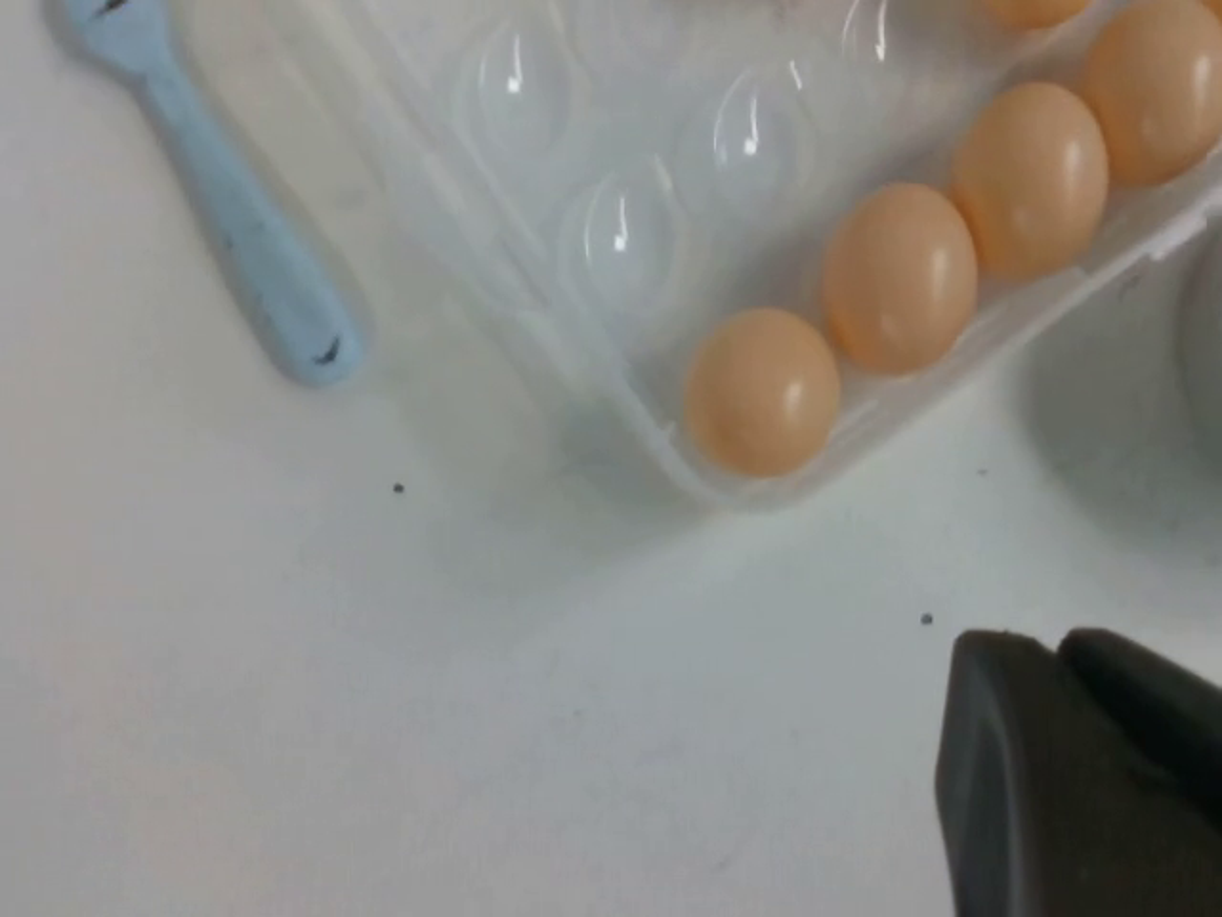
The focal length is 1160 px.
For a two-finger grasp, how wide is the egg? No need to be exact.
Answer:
approx. 43 millimeters
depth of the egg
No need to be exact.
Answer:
approx. 309 millimeters
